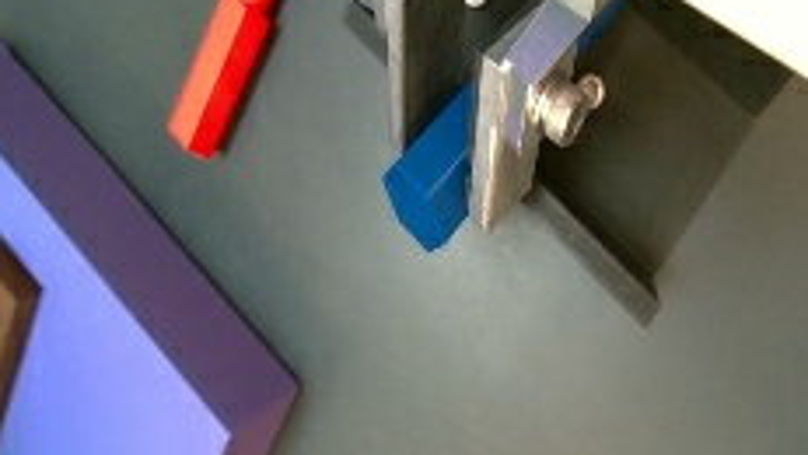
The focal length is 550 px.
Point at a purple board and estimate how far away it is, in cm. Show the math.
Position in the image: (141, 418)
Edges: (22, 374), (285, 374)
Apparent span = 285 - 22 = 263 px
True span ≈ 11.5 cm
Distance = focal length × true span / apparent span = 550 × 11.5 / 263 = 24.0 cm
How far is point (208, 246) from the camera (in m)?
0.266
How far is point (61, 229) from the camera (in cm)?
22.5
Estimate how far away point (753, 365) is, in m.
0.193
